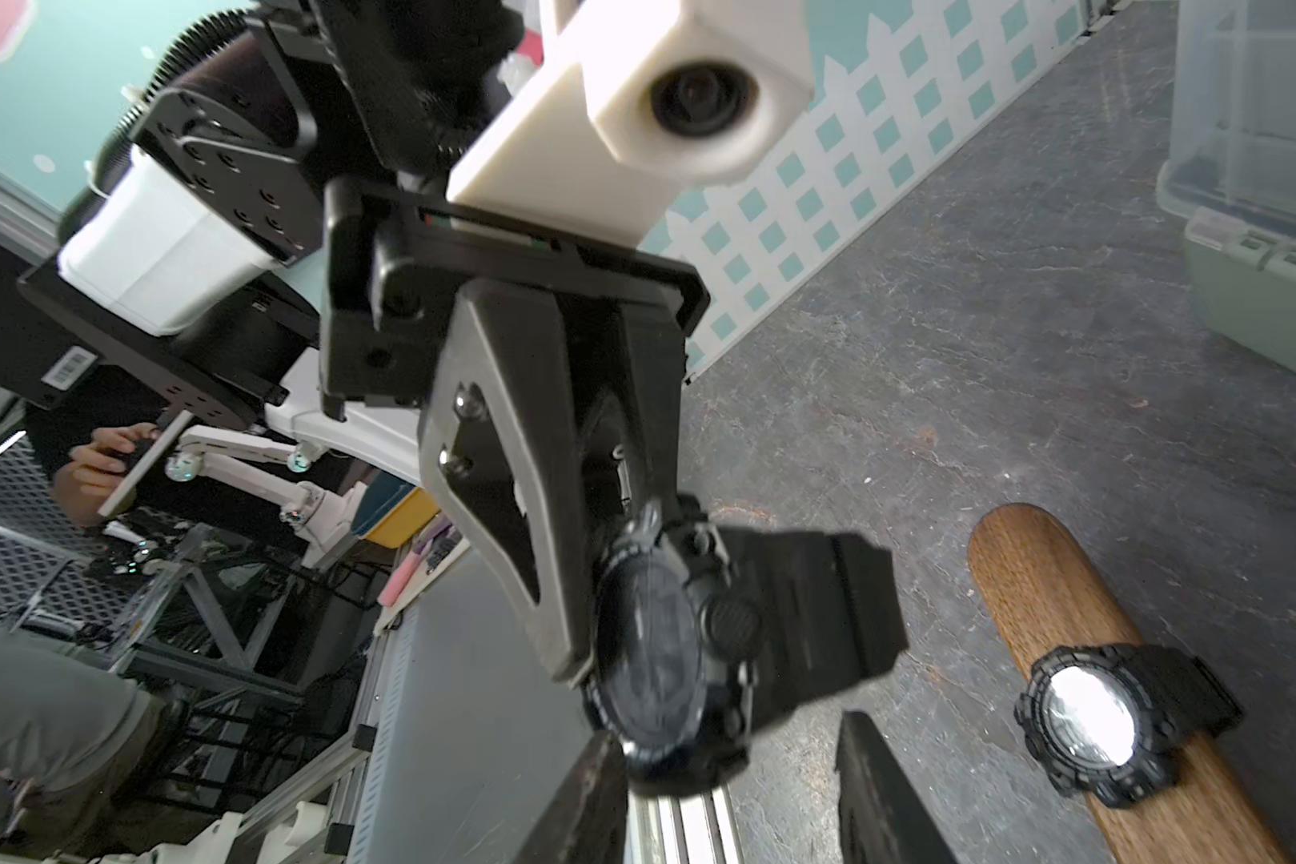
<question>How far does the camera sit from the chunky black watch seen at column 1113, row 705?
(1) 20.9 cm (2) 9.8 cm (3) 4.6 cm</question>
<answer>1</answer>
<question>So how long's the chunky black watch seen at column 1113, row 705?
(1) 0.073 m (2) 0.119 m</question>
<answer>1</answer>
